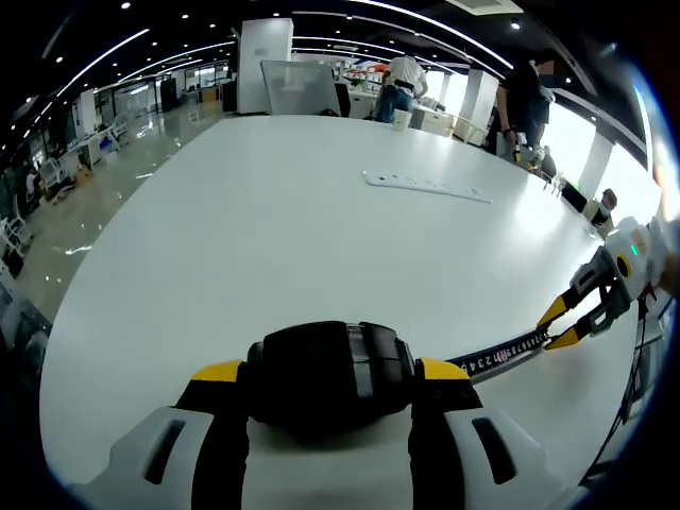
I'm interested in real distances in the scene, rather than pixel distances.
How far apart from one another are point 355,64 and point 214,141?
5300mm

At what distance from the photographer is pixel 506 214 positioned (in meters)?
0.376

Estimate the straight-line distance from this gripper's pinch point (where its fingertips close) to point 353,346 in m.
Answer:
0.045

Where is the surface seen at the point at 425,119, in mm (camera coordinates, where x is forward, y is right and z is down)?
(2422, 1203, -1802)

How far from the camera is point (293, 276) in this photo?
8.13 inches

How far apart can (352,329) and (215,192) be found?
313 millimetres

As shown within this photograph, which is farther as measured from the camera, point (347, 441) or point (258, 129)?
point (258, 129)

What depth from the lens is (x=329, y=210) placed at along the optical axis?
288mm

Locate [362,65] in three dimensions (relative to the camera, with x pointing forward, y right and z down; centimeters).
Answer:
(372.2, 62.0, -431.7)

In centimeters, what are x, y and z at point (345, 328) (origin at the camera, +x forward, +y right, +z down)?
(8.1, 0.4, 2.8)

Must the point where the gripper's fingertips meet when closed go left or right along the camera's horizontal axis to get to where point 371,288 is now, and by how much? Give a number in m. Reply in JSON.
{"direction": "right", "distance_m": 0.030}

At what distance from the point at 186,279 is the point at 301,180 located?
0.233 metres

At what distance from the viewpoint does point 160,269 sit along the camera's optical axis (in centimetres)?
18.8

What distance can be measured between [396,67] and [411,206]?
239.0 centimetres

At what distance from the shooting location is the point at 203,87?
3.182 m

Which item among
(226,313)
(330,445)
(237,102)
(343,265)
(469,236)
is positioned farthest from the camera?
(237,102)

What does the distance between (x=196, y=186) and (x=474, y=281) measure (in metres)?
0.434

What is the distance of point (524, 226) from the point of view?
13.99 inches

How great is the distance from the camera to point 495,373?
0.145m

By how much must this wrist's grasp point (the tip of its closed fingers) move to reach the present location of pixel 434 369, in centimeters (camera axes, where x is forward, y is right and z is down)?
(-2.9, 4.2, -0.5)

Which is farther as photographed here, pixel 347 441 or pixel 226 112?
pixel 226 112

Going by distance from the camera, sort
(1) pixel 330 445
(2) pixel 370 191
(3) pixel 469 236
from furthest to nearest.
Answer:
(2) pixel 370 191 > (3) pixel 469 236 > (1) pixel 330 445

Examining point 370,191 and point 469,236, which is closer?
point 469,236

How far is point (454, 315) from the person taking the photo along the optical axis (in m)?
0.192

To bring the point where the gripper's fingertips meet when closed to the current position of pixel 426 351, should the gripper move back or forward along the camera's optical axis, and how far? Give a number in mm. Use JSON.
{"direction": "forward", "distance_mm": 49}

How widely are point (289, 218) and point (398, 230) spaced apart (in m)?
0.139

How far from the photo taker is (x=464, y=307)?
19.9 centimetres
